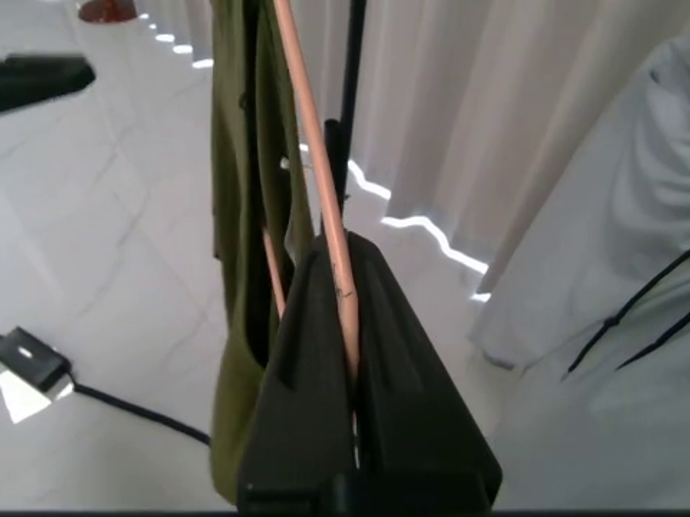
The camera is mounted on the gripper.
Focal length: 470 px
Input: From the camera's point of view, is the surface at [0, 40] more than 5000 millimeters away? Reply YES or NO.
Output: NO
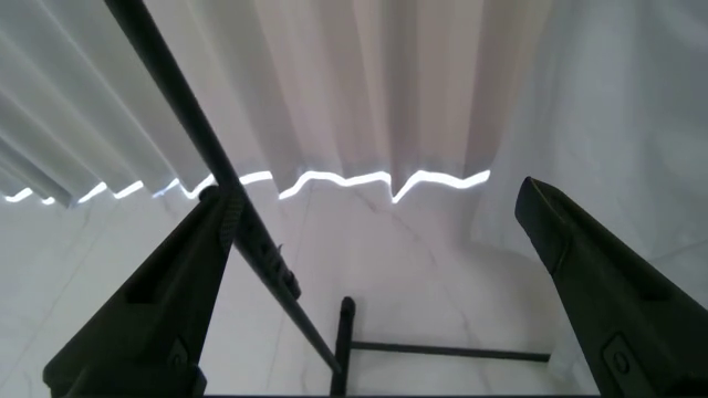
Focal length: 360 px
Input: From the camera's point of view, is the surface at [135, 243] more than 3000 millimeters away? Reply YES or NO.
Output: NO
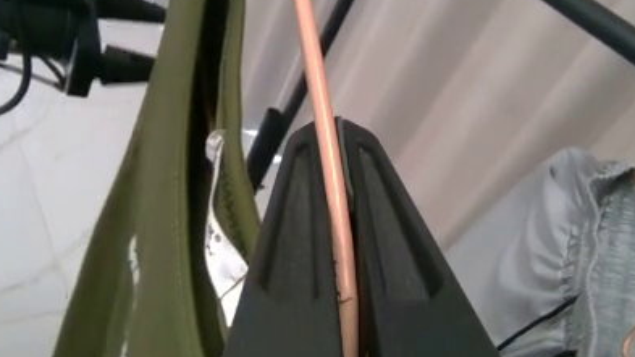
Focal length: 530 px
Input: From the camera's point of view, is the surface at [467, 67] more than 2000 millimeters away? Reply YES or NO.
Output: NO
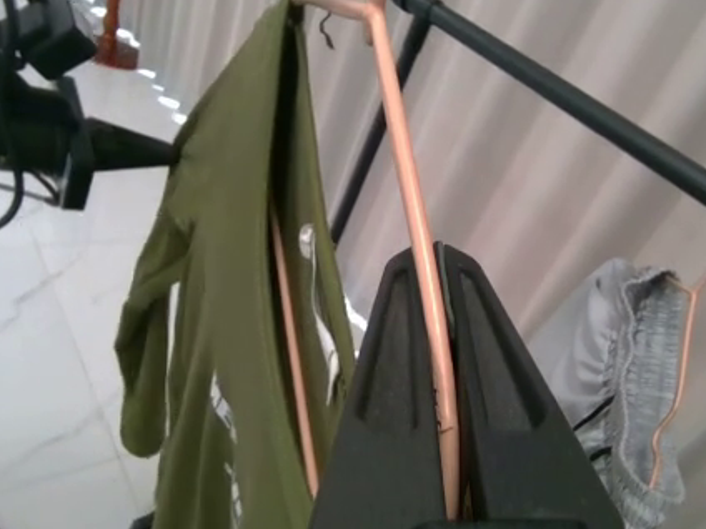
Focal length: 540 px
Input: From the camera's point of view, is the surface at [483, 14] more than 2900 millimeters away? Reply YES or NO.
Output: NO
